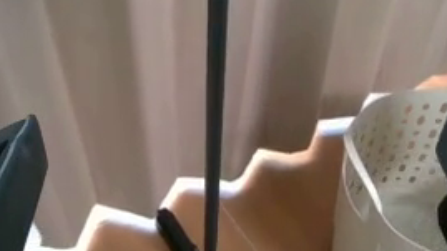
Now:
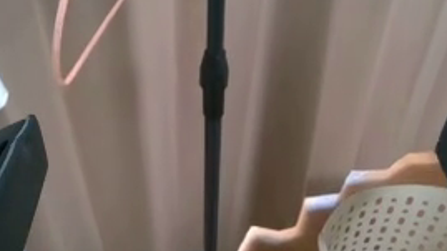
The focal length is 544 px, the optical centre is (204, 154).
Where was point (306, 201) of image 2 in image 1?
[320, 124]
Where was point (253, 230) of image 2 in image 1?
[260, 153]
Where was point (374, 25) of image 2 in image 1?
out of view
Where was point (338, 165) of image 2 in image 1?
[356, 85]
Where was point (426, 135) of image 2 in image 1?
out of view
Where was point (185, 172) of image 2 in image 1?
[183, 72]
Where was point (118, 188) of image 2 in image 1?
[104, 83]
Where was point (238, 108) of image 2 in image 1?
out of view
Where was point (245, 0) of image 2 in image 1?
out of view
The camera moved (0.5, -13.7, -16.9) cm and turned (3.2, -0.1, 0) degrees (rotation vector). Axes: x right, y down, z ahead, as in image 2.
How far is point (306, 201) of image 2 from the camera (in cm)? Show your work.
Match in image 1: (320, 124)
Lens distortion: small
With the camera's turn undone = (320, 124) rotated by (-3.2, 0.1, 0) degrees = (321, 154)
Shift in y = 154 - 201 = -47 px
Pixels from centre = 154 - 154 = 0 px
Depth = (focal length · move down - pixels from centre · move ahead) / shift = (544 · (-13.7) - 0 · (-16.9)) / (-47) = (-7452.8 - 0) / (-47) = -7452.8 / (-47) = 158.6 cm
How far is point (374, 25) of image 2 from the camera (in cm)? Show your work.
Match in image 1: out of view, so can't triangulate
Estimated depth ≈ 114.4 cm
